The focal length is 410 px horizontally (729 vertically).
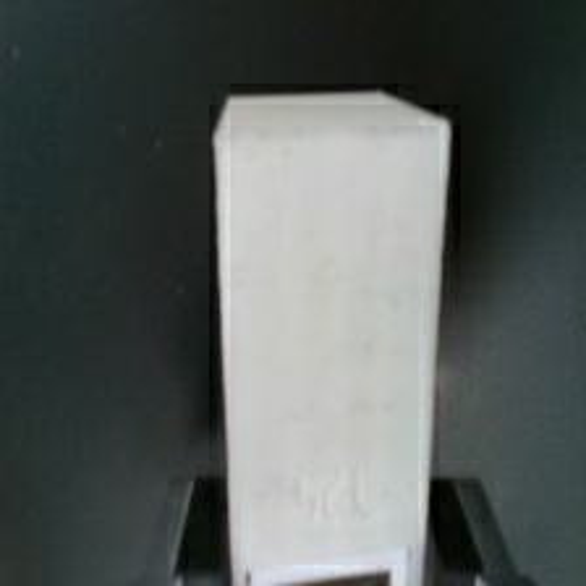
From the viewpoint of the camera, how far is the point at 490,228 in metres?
0.092

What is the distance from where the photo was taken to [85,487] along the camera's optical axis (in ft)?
0.303

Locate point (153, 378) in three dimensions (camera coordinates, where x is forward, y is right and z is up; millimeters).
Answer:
(90, -31, -11)

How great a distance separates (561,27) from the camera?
0.283ft

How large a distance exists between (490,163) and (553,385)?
0.123 ft

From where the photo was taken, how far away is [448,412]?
0.100 m

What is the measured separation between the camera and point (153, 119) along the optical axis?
80 millimetres

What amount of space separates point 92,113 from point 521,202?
9.0 centimetres

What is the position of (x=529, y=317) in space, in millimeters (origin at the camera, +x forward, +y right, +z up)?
(98, 55, -4)

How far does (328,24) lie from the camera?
0.265 ft

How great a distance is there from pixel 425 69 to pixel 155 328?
2.51 inches

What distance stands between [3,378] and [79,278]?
0.021m

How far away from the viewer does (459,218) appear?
9.1 centimetres

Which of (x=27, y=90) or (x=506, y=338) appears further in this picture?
(x=506, y=338)

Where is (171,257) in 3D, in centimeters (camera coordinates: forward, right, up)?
(8.5, -2.6, 0.4)

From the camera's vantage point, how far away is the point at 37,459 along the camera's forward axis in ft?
0.295

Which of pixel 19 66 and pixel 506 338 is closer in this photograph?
pixel 19 66

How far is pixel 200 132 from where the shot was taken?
82 mm

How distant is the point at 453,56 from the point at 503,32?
11 millimetres

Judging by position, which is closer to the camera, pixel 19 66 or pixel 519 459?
pixel 19 66
